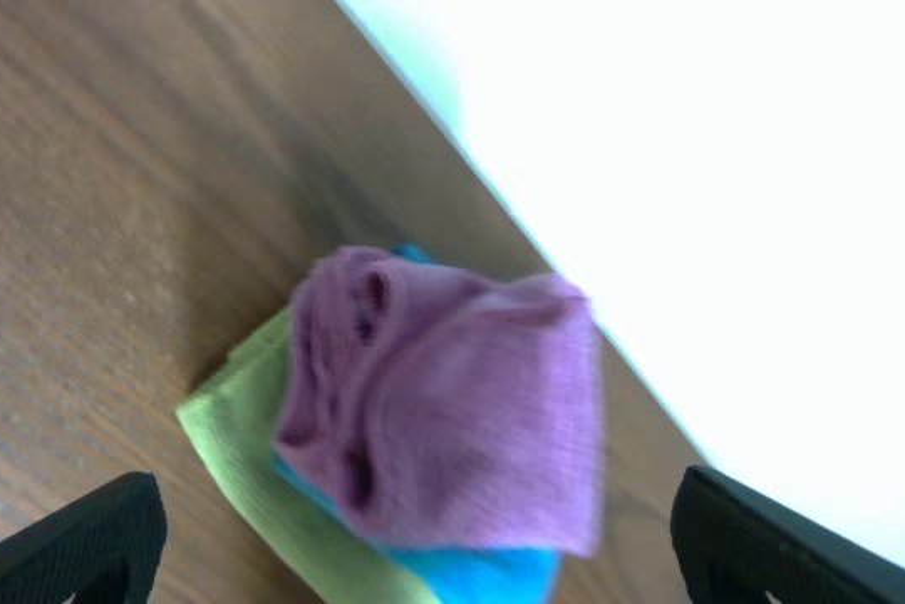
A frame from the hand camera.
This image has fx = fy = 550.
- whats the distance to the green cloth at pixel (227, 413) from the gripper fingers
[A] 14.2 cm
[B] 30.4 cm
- [A]
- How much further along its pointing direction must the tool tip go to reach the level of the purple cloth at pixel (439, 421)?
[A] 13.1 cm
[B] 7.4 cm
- [B]
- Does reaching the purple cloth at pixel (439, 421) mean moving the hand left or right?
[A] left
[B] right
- [B]
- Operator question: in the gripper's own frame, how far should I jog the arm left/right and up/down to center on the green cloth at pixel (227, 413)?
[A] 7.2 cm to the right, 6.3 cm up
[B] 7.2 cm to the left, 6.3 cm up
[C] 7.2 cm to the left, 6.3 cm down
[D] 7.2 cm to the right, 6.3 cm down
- [C]
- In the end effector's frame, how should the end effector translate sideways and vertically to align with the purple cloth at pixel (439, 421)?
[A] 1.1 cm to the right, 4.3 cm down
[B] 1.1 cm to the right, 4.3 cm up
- [A]
